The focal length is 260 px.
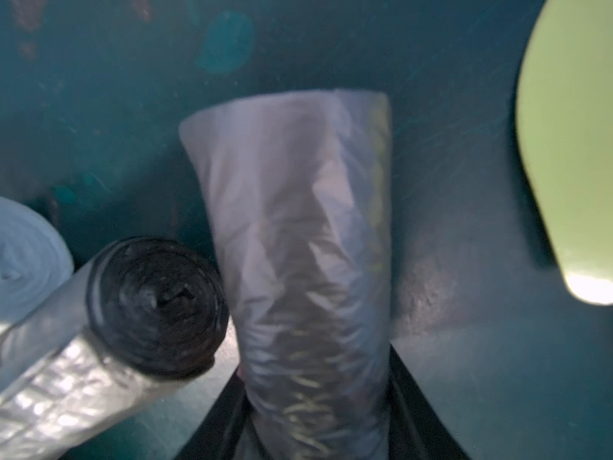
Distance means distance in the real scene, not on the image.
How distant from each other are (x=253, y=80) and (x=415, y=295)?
0.094 metres

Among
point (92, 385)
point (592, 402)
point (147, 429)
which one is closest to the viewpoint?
point (92, 385)

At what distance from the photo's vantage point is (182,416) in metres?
0.133

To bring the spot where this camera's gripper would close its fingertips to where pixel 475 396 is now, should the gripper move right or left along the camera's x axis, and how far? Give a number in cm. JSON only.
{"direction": "right", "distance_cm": 6.7}

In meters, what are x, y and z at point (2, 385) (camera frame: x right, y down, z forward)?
(-0.078, 0.037, 0.068)

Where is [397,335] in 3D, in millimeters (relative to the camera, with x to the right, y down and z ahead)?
(37, 40, 106)

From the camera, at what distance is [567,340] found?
9.9cm

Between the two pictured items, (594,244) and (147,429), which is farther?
(147,429)

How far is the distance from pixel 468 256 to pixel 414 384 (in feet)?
0.153

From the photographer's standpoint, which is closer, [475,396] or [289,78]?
[289,78]

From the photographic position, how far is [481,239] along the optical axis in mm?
92

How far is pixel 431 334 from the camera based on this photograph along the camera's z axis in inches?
4.13

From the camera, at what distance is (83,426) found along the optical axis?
2.85 inches

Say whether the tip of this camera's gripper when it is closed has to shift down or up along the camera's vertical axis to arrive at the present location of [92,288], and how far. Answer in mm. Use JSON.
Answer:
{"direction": "up", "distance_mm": 34}

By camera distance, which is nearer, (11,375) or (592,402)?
(11,375)

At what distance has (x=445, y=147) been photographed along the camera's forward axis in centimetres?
8.5

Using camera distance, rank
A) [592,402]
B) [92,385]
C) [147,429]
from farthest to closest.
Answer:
[147,429] > [592,402] > [92,385]

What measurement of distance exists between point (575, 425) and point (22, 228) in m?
0.226

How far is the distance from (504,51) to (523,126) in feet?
0.071

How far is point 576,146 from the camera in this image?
76 mm

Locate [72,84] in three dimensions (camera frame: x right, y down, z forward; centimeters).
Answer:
(-8.3, -4.8, 9.0)

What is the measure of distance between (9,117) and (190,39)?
3.06 inches

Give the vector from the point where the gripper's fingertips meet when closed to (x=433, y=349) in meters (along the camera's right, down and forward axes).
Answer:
(0.047, -0.002, 0.011)

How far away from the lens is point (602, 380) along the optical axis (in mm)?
102

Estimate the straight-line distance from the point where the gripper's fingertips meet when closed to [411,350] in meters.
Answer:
0.040

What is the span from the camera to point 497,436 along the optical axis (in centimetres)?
11.5
